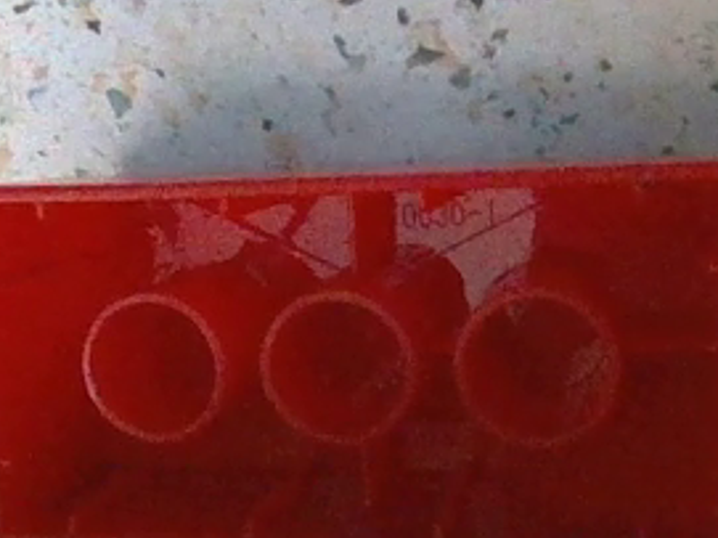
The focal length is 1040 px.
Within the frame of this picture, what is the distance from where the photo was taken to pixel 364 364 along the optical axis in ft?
0.295

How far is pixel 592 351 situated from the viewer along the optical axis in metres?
0.086

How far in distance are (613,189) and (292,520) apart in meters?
0.038

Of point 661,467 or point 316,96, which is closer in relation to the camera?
point 661,467

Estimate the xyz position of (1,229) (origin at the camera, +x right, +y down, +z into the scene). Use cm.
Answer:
(-3.0, -0.3, 9.0)

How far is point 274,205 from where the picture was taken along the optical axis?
0.092 m

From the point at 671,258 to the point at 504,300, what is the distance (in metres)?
0.014

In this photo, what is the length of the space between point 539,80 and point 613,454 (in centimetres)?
3.6

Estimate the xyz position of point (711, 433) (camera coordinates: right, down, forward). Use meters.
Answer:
(0.028, 0.013, 0.080)

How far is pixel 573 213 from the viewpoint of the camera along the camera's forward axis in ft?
0.275

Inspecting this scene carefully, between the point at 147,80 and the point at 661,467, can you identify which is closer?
the point at 661,467

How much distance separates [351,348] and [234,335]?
0.010m

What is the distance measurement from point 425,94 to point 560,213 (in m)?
0.023

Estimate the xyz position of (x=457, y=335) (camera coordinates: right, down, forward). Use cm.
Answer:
(0.8, 0.5, 8.1)

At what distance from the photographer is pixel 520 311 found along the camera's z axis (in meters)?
0.087

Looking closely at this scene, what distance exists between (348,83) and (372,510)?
0.136ft

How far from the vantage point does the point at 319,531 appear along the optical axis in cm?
8.7

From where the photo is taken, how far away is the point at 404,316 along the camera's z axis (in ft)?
0.273

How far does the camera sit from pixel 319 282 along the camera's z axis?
88 millimetres

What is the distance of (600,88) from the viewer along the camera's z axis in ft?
0.318
